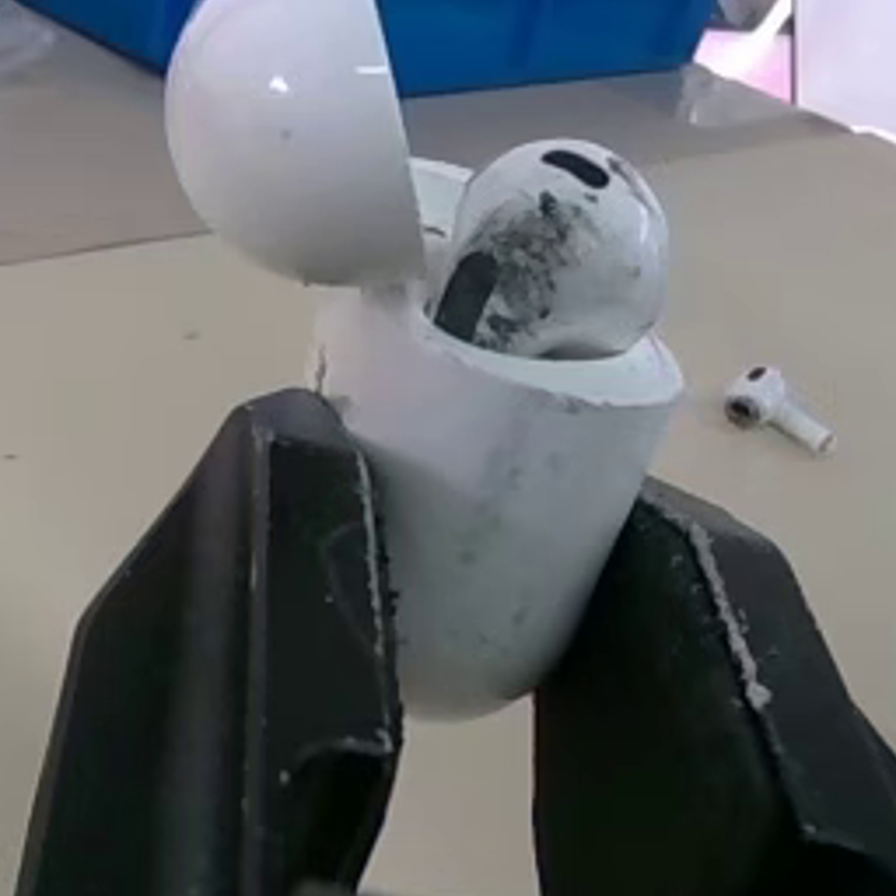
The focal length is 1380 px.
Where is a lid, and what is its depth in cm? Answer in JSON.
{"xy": [281, 110], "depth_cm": 7.3}
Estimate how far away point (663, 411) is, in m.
0.077
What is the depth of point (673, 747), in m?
0.069
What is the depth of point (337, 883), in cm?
6.6
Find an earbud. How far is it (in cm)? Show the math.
Pixel: (554, 274)
Edges: (536, 354), (588, 146)
Apparent size = √((588 - 536)² + (354 - 146)²) = 214 px
Actual size ≈ 1.3 cm
Depth = focal length · actual size / apparent size = 1380 · 1.3 / 214 = 8.4 cm
